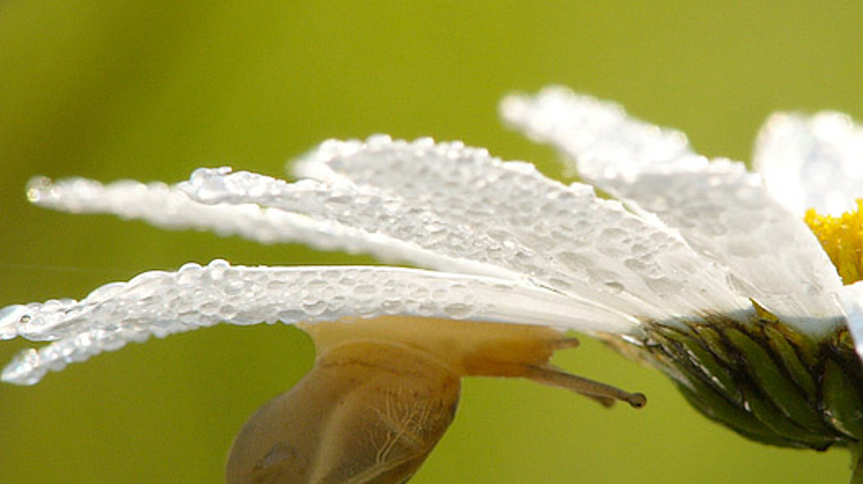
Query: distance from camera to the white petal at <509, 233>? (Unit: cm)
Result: 5.7 centimeters or so.
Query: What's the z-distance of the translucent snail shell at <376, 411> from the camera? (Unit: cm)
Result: Somewhere near 6.2 centimeters.
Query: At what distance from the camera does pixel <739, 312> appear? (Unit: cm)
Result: Somewhere near 6.0 centimeters.
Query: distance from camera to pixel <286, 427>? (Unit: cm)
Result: Somewhere near 6.1 centimeters.
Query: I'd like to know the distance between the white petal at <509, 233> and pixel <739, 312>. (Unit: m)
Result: Looks like 0.008 meters.
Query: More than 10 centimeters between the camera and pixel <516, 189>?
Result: nope
